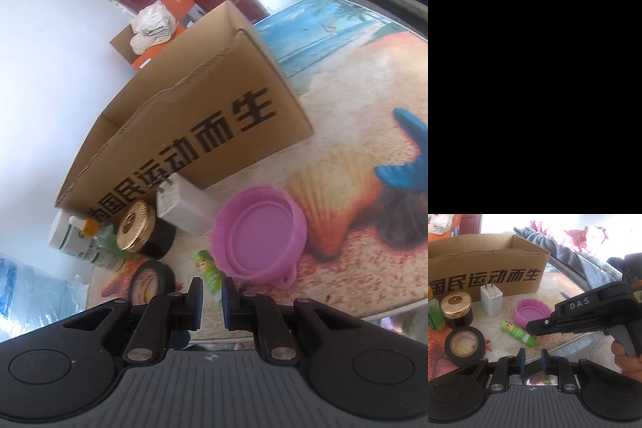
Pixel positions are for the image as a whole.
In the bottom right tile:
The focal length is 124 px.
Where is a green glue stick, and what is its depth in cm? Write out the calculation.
Location: (519, 333)
Opposite edges: (502, 323), (536, 344)
Size in the image = sqrt((536 - 502)^2 + (344 - 323)^2) = 40 px
Real size: about 6.6 cm
Depth = focal length * real size / size in the image = 124 * 6.6 / 40 = 20.5 cm
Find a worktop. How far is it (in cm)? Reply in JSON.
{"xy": [549, 283], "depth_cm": 36.3}
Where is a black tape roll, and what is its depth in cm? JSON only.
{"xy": [465, 344], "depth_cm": 16.6}
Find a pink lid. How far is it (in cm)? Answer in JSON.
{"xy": [531, 311], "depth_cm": 23.8}
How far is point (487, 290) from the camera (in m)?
0.195
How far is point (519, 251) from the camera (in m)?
0.194
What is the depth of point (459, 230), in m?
1.206
